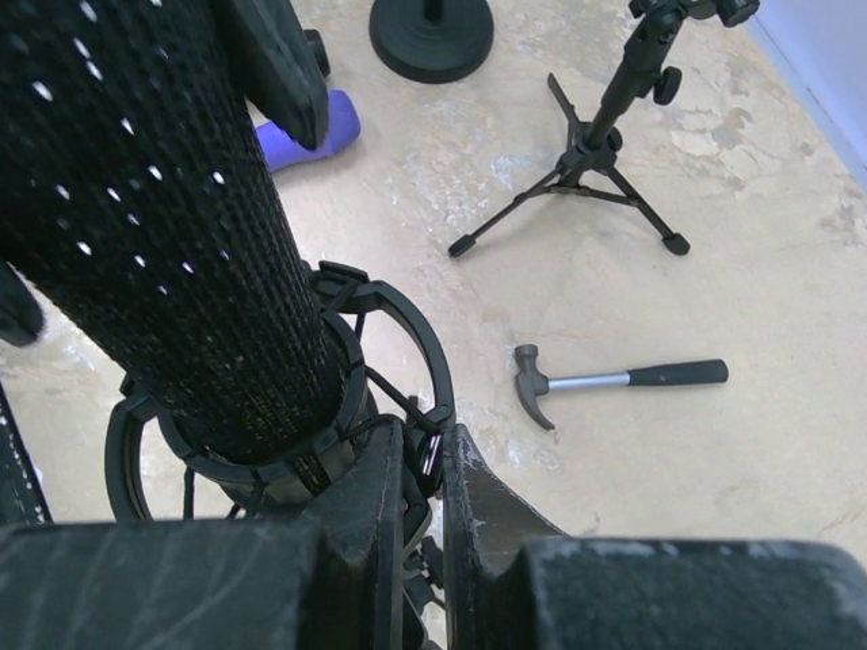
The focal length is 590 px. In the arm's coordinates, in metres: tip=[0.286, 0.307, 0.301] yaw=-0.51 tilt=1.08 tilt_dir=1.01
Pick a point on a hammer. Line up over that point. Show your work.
Hammer: at (691, 373)
Where the gripper would land: (397, 473)
Gap right in the image: about 0.223 m
Gap up in the image: about 0.072 m
Image right, in the arm's axes = (cos(yaw), sin(yaw)) = (cos(-0.51), sin(-0.51)) = (0.873, -0.488)
Image up, in the arm's axes = (-sin(yaw), cos(yaw)) = (0.488, 0.873)
Move = gap right * image right + gap up * image up = 0.223 * (0.873, -0.488) + 0.072 * (0.488, 0.873) = (0.230, -0.046) m
Target = tip + move = (0.286, 0.307) + (0.230, -0.046) = (0.516, 0.261) m
Distance to move = sqrt(0.230^2 + (-0.046)^2) = 0.235 m
Lined up to begin with (within 0.02 m)? 0.235 >= 0.02, so no
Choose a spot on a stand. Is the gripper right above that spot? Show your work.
Stand: at (640, 80)
Where the gripper would land: (397, 473)
Gap right in the image: about 0.135 m
Gap up in the image: about 0.219 m
Image right, in the arm's axes = (cos(yaw), sin(yaw)) = (cos(-0.51), sin(-0.51)) = (0.873, -0.488)
Image up, in the arm's axes = (-sin(yaw), cos(yaw)) = (0.488, 0.873)
Move = gap right * image right + gap up * image up = 0.135 * (0.873, -0.488) + 0.219 * (0.488, 0.873) = (0.225, 0.125) m
Target = tip + move = (0.286, 0.307) + (0.225, 0.125) = (0.511, 0.432) m
Distance to move = sqrt(0.225^2 + 0.125^2) = 0.257 m
Lined up (within 0.02 m)? 0.257 >= 0.02, so no
